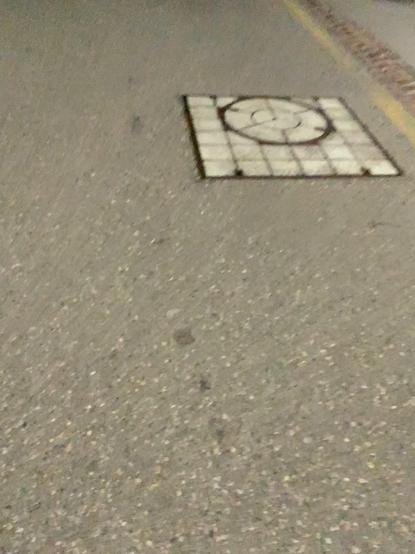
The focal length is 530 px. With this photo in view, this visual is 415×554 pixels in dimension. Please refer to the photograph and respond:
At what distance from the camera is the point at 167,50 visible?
443cm

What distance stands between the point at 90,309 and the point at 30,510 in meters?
0.75

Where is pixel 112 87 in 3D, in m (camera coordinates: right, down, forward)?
(-0.65, -1.31, 3.65)

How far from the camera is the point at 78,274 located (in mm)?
2082

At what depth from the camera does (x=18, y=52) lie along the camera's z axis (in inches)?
163

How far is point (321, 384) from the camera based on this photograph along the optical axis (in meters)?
1.76

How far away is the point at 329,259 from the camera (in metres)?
2.29

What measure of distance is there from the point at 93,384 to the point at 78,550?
507mm

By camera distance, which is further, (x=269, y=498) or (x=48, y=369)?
(x=48, y=369)

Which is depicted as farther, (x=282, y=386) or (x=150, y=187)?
(x=150, y=187)

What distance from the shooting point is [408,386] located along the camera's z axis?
1769mm

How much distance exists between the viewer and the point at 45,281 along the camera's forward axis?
6.68 ft

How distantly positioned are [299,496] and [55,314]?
3.36ft

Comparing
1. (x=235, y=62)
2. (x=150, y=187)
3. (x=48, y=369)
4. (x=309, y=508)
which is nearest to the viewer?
(x=309, y=508)

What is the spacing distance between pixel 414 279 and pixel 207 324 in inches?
36.7

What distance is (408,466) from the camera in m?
1.55

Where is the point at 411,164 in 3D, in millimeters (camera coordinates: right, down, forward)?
(1173, -644, 3025)

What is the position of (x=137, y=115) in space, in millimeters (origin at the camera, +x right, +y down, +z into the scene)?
(-436, -1012, 3300)

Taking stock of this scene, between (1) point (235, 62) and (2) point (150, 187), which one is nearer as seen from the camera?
(2) point (150, 187)

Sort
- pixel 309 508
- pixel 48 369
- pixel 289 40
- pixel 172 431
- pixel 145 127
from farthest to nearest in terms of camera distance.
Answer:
pixel 289 40 > pixel 145 127 > pixel 48 369 > pixel 172 431 > pixel 309 508

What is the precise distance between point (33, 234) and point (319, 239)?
1261mm

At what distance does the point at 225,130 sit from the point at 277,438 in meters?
2.11

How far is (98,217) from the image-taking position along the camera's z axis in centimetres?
240
